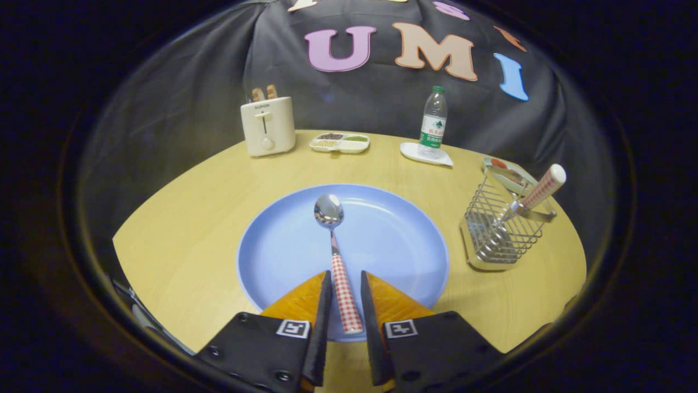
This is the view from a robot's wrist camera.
**the depth at the point at (222, 266)?
[1] 8.8 centimetres
[2] 5.2 centimetres
[3] 3.1 centimetres
[4] 14.8 centimetres**
4

**is the point at (406, 78) more distant from the lens than the point at (360, 160)
[1] No
[2] Yes**
2

**What distance is the point at (427, 194) from the camera at?
[1] 59.4 centimetres
[2] 28.3 centimetres**
2

